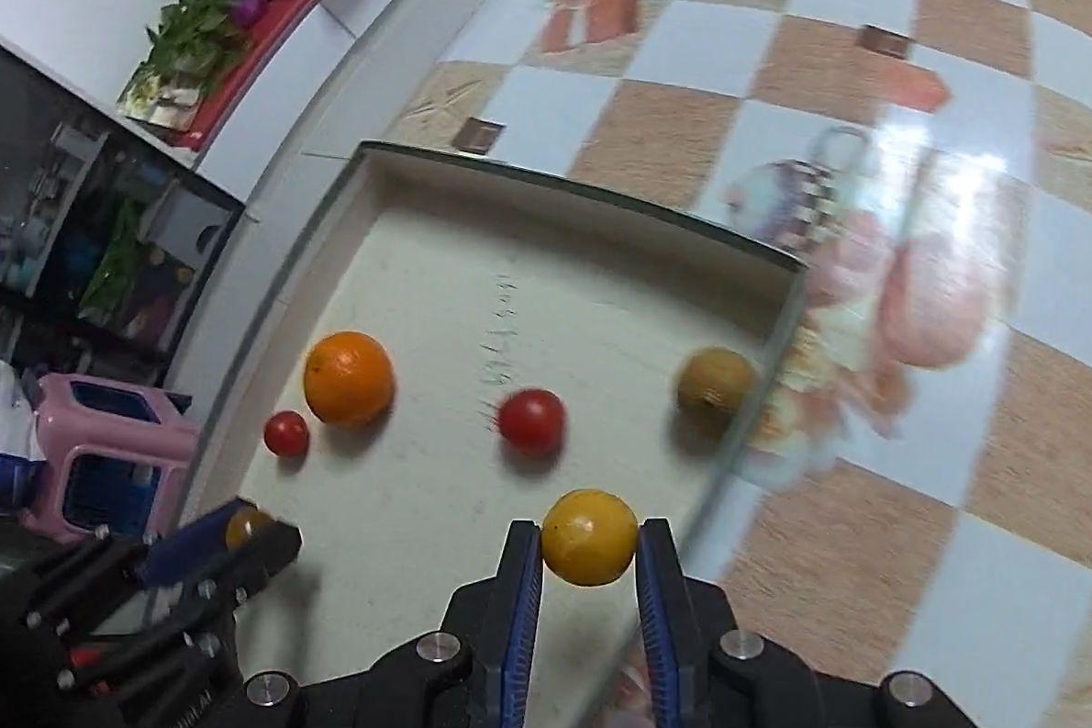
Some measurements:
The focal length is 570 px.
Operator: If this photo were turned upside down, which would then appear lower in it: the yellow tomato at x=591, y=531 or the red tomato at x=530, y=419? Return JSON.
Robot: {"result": "the red tomato"}
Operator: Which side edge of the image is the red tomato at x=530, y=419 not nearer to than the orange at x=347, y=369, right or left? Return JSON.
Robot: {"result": "left"}
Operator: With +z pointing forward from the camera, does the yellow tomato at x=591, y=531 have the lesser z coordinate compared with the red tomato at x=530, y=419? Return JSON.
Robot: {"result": "yes"}
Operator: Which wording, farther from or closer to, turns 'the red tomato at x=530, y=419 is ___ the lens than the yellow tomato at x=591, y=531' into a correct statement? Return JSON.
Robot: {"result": "farther from"}
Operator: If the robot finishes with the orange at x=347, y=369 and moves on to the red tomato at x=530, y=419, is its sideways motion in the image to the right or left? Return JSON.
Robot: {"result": "right"}
